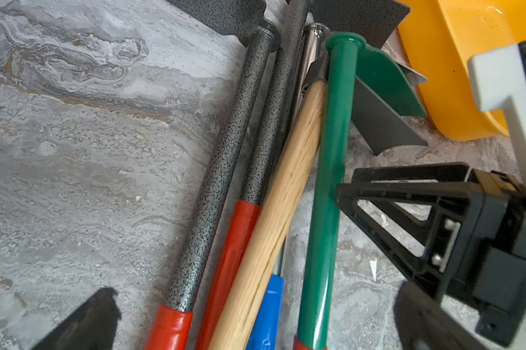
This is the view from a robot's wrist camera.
1. Panning which way, left or right, would be sensible if you want the green blade at x=387, y=82 centred in the shot?
right
2. From the viewpoint of someone looking out from the camera, is the green blade at x=387, y=82 on their left or right?
right
3. If the photo is trimmed a little at a time from the bottom, which of the wooden handle at x=277, y=204 or the green blade at x=387, y=82 gets cut off first?
the wooden handle
